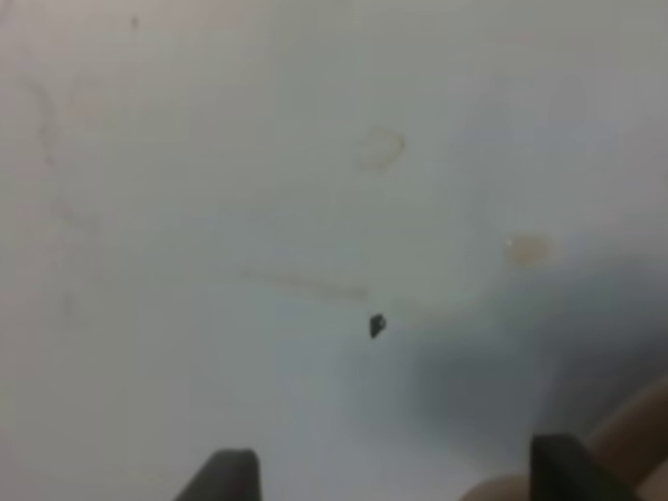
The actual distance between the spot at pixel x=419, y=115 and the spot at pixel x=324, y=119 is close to 1.7 cm.
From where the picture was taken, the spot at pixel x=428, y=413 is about 16.2 cm away.
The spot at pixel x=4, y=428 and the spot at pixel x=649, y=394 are 13.5 cm apart.
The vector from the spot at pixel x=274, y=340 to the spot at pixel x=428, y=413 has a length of 3.4 cm.
